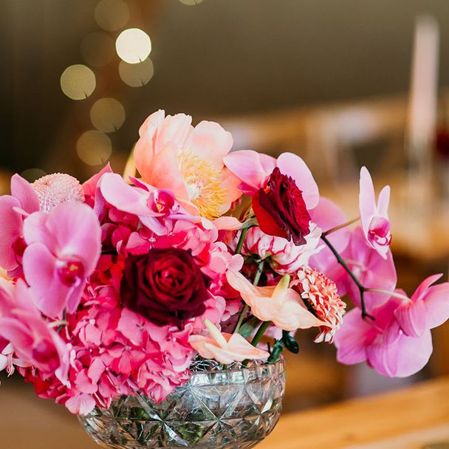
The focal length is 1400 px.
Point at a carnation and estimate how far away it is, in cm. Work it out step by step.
Pixel: (320, 300)
Edge pixels: (305, 267), (334, 337)
Size in pixels = √((334 - 305)² + (337 - 267)²) = 76 px
True size ≈ 5.5 cm
Distance = focal length × true size / size in pixels = 1400 × 5.5 / 76 = 101.3 cm
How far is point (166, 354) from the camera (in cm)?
96.2
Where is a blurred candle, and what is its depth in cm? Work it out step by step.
Pixel: (423, 86)
Edge pixels: (420, 160), (427, 15)
Size in pixels = √((427 - 420)² + (160 - 15)²) = 145 px
True size ≈ 24.6 cm
Distance = focal length × true size / size in pixels = 1400 × 24.6 / 145 = 237.5 cm
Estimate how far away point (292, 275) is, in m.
1.025
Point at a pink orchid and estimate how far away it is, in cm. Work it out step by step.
Pixel: (60, 255)
Edge pixels: (48, 315), (70, 204)
Size in pixels = √((70 - 48)² + (315 - 204)²) = 113 px
True size ≈ 7.7 cm
Distance = focal length × true size / size in pixels = 1400 × 7.7 / 113 = 95.4 cm
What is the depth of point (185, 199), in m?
0.993
